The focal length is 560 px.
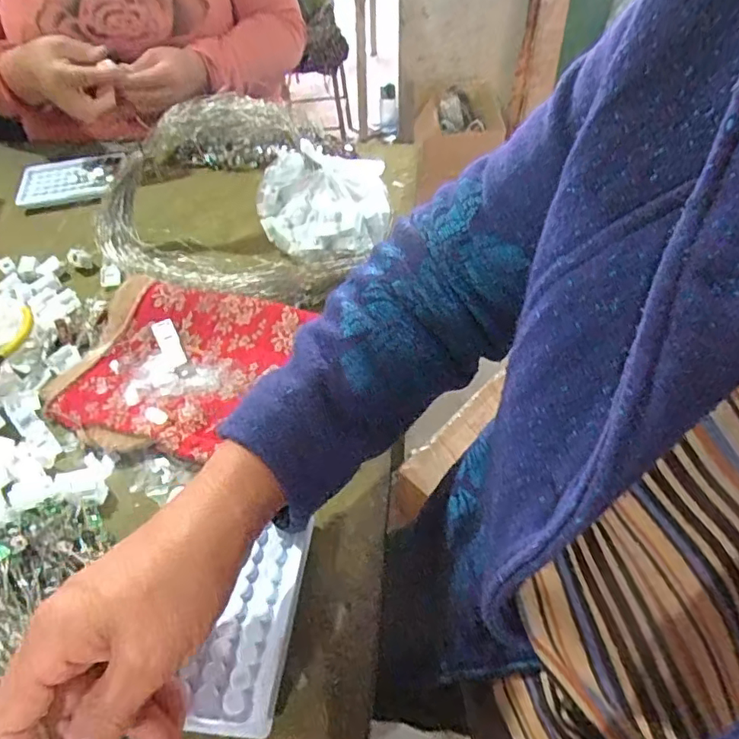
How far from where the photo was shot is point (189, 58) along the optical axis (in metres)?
0.755

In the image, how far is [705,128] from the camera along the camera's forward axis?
7.38 inches

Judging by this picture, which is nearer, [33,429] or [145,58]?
[33,429]

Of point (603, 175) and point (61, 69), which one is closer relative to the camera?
point (603, 175)

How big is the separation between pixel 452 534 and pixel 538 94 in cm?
185.3

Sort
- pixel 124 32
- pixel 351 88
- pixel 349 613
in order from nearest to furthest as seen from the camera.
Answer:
pixel 349 613 → pixel 124 32 → pixel 351 88

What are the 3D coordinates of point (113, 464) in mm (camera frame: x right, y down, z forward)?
(-196, 72, 432)

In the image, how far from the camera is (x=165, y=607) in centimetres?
23.9

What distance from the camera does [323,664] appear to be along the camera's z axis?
0.333 metres

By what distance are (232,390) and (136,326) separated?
0.116 meters

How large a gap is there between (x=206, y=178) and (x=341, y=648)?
609 mm

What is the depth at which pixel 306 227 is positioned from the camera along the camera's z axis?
0.574 meters

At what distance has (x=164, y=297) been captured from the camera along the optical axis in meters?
0.506

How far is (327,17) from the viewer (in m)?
1.713

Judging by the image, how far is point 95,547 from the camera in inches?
14.21

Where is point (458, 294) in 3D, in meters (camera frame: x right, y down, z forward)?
(0.052, -0.044, 0.324)

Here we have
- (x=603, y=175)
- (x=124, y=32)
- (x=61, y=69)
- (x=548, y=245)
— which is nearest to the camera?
(x=603, y=175)

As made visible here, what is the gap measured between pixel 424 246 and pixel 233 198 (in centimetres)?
45.7

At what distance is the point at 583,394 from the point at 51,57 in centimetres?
81.4

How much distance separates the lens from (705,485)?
0.725 feet

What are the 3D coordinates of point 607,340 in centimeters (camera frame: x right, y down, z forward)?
(9.3, -1.1, 21.6)

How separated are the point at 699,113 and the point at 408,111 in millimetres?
1888

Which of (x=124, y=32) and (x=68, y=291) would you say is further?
(x=124, y=32)
